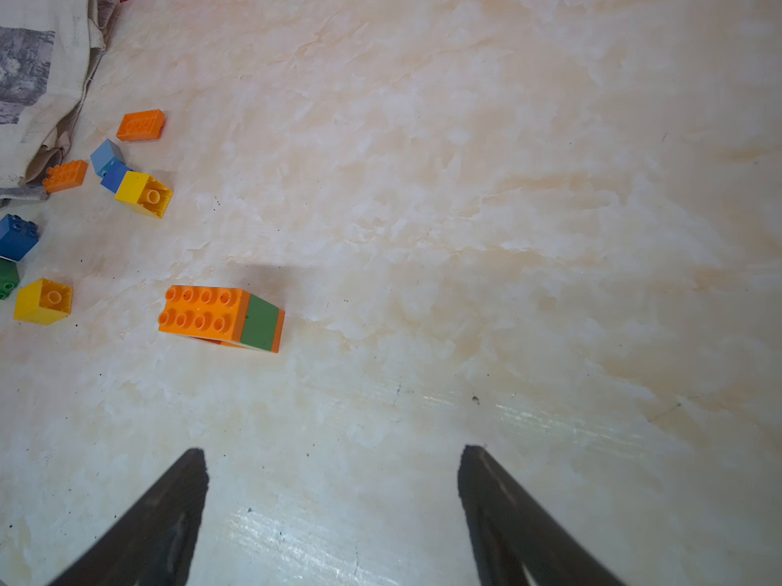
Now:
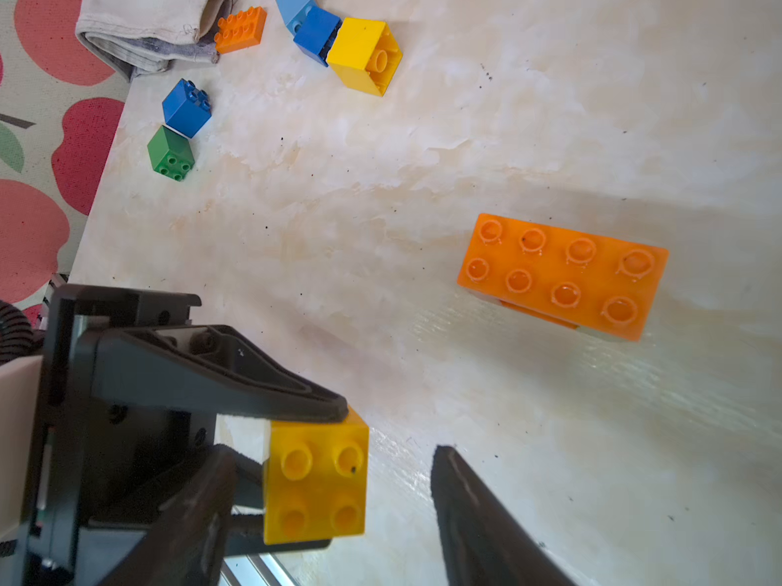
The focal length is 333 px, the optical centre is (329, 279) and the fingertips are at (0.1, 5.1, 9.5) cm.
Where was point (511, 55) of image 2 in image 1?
[229, 190]
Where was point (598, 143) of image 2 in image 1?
[268, 237]
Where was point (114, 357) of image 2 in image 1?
out of view
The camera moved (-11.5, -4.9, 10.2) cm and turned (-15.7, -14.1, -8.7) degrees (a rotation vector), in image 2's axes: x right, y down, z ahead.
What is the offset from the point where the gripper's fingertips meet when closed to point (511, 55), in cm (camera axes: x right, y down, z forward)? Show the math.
Match in image 1: (229, 190)
Lens distortion: small
Corrected for the turn = (229, 190) rotated by (15.7, 14.1, 8.7) degrees = (330, 78)
Shift in x = 330 - 511 = -181 px
Pixels from centre = 330 - 329 = 1 px
Depth = (focal length * move right - pixels from centre * move ahead) / shift = (333 * (-11.5) - 1 * 10.2) / (-181) = (-3829.5 - 10.2) / (-181) = -3839.7 / (-181) = 21.2 cm
Right of the camera ~ 11.6 cm
Down from the camera ~ -13.3 cm
Offset = (right, down, depth) - fingertips = (11.6, -13.3, 21.2) - (0.1, 5.1, 9.5) = (11.5, -18.4, 11.7) cm
Between the fingers? no
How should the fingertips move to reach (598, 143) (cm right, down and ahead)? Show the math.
Match in image 1: (268, 237)
Lens distortion: small
Corrected for the turn = (268, 237) rotated by (15.7, 14.1, 8.7) degrees = (364, 136)
Shift in x = 364 - 598 = -234 px
Pixels from centre = 364 - 329 = 35 px
Depth = (focal length * move right - pixels from centre * move ahead) / shift = (333 * (-11.5) - 35 * 10.2) / (-234) = (-3829.5 - 357) / (-234) = -4186.5 / (-234) = 17.9 cm
Right of the camera ~ 14.5 cm
Down from the camera ~ -6.8 cm
Offset = (right, down, depth) - fingertips = (14.5, -6.8, 17.9) - (0.1, 5.1, 9.5) = (14.4, -11.9, 8.4) cm
Between the fingers? no
